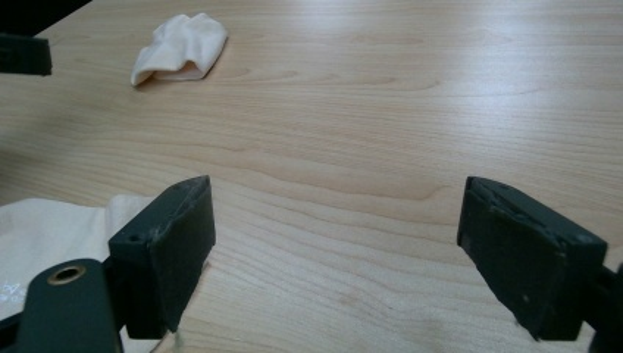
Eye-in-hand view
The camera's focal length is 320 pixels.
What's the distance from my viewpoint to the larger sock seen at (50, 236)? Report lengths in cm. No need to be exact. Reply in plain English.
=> The range from the camera to the larger sock seen at (50, 236) is 21 cm.
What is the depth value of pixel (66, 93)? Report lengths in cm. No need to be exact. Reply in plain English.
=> Pixel (66, 93) appears at a camera distance of 34 cm.
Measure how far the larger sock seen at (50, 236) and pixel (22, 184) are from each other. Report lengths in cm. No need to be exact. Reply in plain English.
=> A straight line from the larger sock seen at (50, 236) to pixel (22, 184) would be 8 cm long.
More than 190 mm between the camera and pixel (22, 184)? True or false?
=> true
